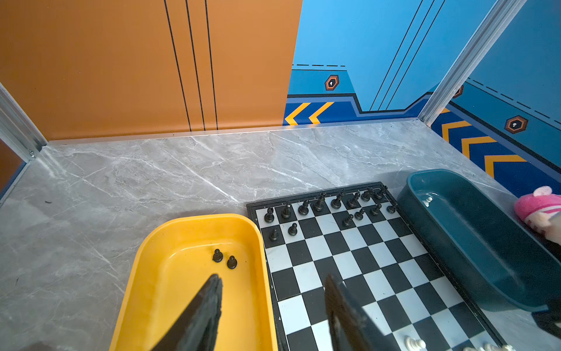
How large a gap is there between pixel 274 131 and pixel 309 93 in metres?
0.151

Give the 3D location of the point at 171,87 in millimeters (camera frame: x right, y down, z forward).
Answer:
(-242, -189, 469)

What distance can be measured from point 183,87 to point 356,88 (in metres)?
0.501

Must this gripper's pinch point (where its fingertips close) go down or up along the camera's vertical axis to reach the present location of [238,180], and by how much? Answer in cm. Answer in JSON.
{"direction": "up", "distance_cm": 3.3}

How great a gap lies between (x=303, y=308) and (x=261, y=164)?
29.1 cm

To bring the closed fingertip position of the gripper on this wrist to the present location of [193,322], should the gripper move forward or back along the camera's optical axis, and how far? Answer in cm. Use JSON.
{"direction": "back", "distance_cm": 2.9}

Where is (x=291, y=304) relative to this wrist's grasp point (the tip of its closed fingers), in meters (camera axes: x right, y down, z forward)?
(0.026, 0.122, 0.181)

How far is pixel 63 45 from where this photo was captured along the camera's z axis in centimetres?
36.8

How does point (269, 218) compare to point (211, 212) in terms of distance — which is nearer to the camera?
point (269, 218)

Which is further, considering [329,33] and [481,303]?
[329,33]

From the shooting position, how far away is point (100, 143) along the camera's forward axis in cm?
45.8

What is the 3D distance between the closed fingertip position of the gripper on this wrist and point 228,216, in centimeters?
21.9

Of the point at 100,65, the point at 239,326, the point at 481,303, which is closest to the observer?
the point at 239,326

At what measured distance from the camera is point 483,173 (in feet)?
1.856

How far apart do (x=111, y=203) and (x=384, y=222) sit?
519mm

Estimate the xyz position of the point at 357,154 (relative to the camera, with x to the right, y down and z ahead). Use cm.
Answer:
(23.5, -4.5, 55.0)

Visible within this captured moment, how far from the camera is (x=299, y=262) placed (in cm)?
31.4

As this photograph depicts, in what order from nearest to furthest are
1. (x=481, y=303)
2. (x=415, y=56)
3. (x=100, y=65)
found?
(x=481, y=303) < (x=100, y=65) < (x=415, y=56)

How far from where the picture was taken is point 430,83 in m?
0.687

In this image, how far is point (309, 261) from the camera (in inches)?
12.47

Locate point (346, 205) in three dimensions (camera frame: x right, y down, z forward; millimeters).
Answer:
(148, 63, 400)

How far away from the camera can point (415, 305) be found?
293 mm

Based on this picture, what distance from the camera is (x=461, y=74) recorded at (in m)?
0.649

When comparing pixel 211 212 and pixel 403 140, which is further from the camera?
pixel 403 140

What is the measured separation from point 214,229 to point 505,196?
727 millimetres

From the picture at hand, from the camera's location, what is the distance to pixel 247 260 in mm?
322

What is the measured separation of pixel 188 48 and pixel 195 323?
0.492 m
